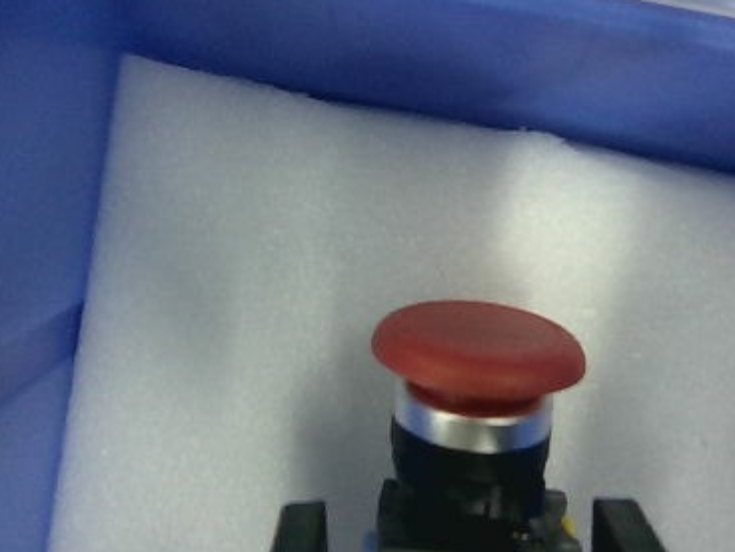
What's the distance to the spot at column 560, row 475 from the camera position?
~19.7 centimetres.
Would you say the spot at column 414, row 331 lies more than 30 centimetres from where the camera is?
Nope.
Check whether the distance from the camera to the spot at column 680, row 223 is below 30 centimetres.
Yep.
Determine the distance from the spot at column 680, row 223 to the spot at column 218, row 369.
~9.9 centimetres.
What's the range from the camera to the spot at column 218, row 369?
~19.7 centimetres.
